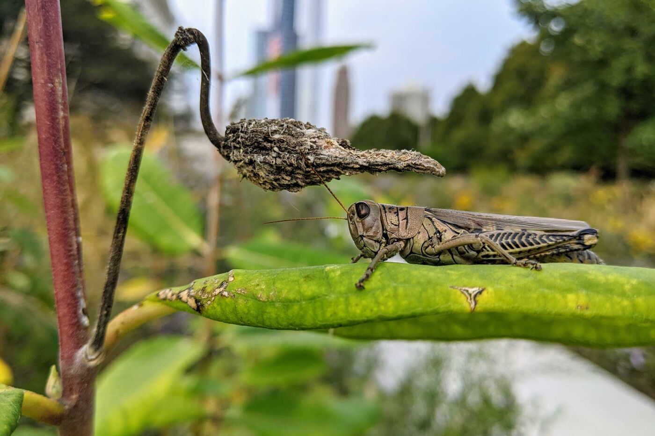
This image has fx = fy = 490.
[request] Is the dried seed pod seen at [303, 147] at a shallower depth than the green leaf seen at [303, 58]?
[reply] yes
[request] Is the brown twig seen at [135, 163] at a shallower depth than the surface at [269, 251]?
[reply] yes
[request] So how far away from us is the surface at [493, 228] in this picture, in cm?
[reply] The camera is 14.0 cm from the surface at [493, 228].
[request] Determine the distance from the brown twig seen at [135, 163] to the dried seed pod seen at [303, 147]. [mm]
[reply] About 27 mm apart.
